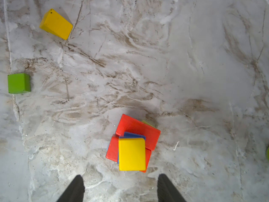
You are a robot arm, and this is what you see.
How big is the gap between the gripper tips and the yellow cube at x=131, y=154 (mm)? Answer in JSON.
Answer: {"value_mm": 64}
